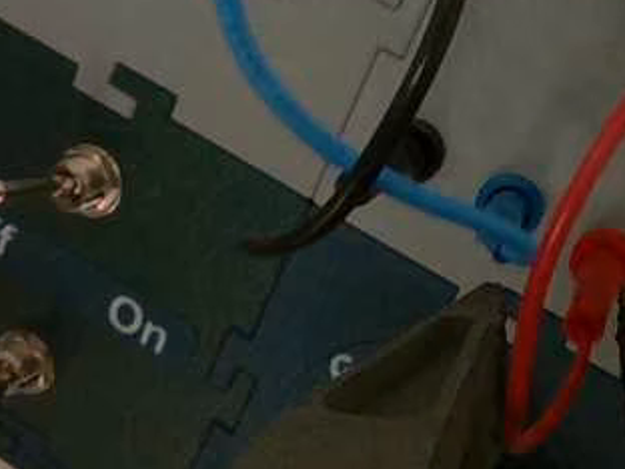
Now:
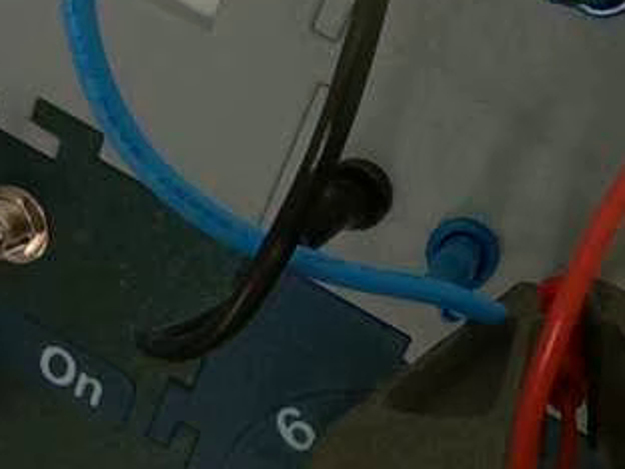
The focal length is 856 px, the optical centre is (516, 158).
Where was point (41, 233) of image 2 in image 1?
[115, 189]
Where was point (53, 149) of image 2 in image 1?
[129, 110]
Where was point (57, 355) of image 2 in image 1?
[125, 305]
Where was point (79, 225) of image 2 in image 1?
[150, 182]
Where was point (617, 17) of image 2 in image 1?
out of view
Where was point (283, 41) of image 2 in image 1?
[347, 8]
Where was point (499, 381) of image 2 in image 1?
on the gripper
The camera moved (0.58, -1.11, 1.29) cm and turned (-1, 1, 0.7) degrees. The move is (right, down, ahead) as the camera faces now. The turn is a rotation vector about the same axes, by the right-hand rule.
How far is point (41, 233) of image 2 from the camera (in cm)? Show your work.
In image 1: (115, 189)
Lens distortion: small
Without the rotation = (115, 189) rotated by (1, -1, -0.7) degrees = (97, 179)
Disparity in x = 97 - 41 = 56 px
Pixels from centre = 97 - 516 = -419 px
Depth = (focal length * move right - pixels from centre * move ahead) / disparity = (856 * 0.58 - (-419) * 1.29) / 56 = (496.48 - (-540.51)) / 56 = 1036.99 / 56 = 18.5 cm
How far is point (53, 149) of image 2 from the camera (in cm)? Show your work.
In image 1: (129, 110)
Lens distortion: small
Without the rotation = (129, 110) rotated by (1, -1, -0.7) degrees = (110, 99)
Disparity in x = 110 - 53 = 57 px
Pixels from centre = 110 - 516 = -406 px
Depth = (focal length * move right - pixels from centre * move ahead) / disparity = (856 * 0.58 - (-406) * 1.29) / 57 = (496.48 - (-523.74)) / 57 = 1020.22 / 57 = 17.9 cm
